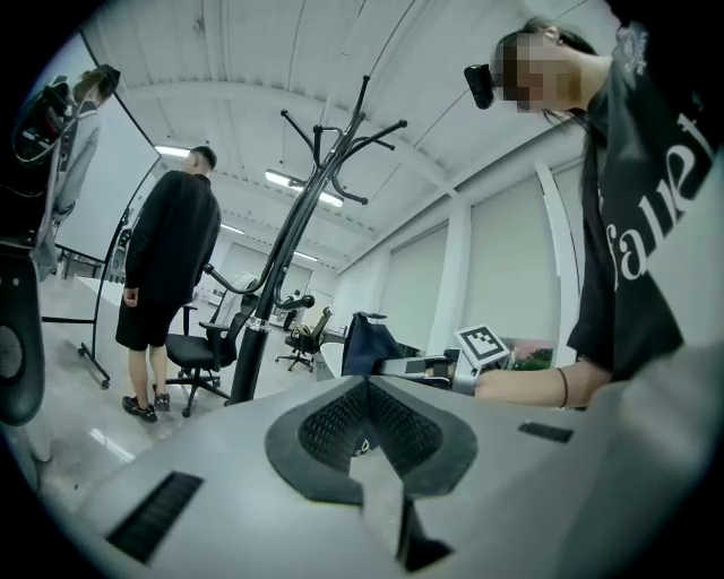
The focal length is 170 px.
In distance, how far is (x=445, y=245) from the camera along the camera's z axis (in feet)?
7.391

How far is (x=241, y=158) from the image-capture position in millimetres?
2163

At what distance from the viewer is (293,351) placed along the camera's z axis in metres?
3.040

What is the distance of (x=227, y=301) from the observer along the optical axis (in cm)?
137.4

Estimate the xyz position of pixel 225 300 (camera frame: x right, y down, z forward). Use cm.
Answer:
(-134.6, 8.6, 139.1)

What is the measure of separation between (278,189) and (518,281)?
4012mm

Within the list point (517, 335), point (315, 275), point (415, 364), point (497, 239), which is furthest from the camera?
point (315, 275)

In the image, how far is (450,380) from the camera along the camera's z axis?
8.25 inches

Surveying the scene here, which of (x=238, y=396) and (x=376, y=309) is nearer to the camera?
(x=238, y=396)

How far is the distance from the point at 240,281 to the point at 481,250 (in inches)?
96.78

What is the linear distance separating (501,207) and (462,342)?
1.975 meters

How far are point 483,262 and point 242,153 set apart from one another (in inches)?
152.17

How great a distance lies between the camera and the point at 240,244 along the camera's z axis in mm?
4353

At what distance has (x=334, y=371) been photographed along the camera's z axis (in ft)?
5.307

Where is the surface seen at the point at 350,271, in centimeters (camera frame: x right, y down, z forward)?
(-42.7, -56.9, 495.8)

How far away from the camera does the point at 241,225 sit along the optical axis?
429.3 cm

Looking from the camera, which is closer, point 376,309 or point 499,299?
point 499,299

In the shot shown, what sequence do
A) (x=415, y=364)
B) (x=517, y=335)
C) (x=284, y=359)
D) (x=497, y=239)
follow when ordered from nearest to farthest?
(x=415, y=364), (x=517, y=335), (x=497, y=239), (x=284, y=359)

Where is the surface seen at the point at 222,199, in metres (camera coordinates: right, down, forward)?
(-3.789, -2.451, 3.450)

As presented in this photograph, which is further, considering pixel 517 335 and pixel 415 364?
pixel 517 335

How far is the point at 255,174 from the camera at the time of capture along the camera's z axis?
256.7 cm

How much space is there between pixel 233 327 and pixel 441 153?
2859 mm

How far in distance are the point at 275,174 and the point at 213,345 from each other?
2360 mm
